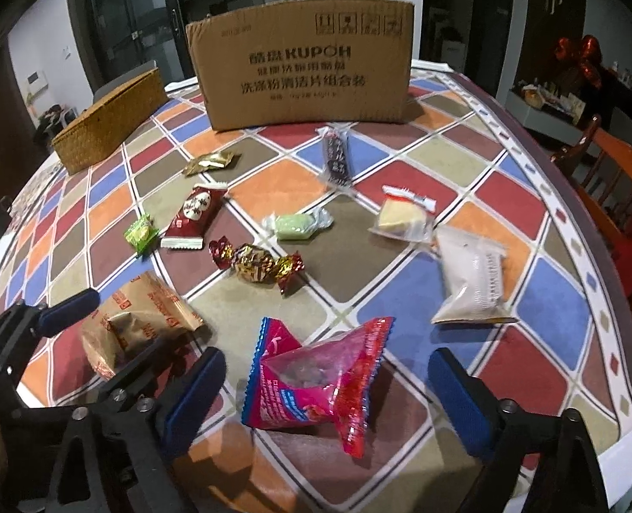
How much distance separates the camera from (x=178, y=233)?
0.179m

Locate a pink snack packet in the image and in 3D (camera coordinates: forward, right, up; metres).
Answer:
[318,384], at (0.089, 0.001, -0.047)

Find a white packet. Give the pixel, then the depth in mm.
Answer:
[474, 277], 120 mm

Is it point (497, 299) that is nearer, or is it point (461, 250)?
point (497, 299)

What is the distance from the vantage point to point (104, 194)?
10.28 inches

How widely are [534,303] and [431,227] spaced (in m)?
0.091

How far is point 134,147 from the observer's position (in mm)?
333

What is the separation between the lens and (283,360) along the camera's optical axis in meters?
0.104

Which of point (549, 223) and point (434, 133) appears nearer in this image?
point (549, 223)

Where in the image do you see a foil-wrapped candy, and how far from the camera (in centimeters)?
[256, 264], 15.0 centimeters

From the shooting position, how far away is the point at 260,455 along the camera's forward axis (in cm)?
10.1

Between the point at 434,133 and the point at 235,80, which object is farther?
the point at 434,133

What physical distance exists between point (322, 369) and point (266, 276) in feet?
0.248

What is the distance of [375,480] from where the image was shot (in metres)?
0.088

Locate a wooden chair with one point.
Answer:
[631, 160]

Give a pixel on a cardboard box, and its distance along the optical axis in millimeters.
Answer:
(305,61), 218 millimeters

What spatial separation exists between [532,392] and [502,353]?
0.034m

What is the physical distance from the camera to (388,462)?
9.4 cm

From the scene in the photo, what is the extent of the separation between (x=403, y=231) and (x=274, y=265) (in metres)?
0.083

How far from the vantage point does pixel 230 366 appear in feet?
0.430

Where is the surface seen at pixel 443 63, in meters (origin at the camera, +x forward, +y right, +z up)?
(2.394, 1.539, 2.456)

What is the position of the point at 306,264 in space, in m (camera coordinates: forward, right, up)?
(0.167, -0.006, -0.005)
